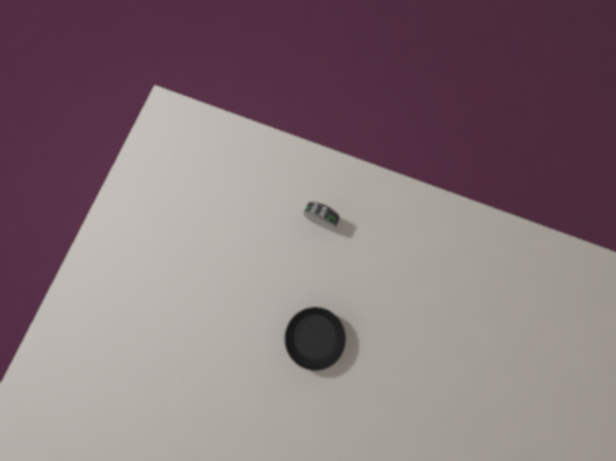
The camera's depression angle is 79 degrees.
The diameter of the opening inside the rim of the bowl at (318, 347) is 13.4 cm.
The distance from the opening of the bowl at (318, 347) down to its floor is 3.7 cm.
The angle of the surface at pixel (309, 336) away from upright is 90 degrees.
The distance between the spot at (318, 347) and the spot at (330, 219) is 29.6 cm.
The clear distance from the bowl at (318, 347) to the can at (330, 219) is 18.3 cm.
